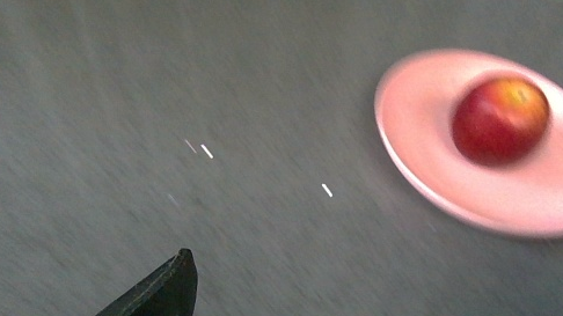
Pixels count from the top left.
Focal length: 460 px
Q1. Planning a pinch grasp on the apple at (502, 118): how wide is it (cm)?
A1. 8.1cm.

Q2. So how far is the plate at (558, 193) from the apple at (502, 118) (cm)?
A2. 9.2cm.

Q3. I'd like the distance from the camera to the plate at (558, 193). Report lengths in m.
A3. 0.398m.

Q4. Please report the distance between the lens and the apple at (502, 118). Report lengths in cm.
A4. 36.6cm.

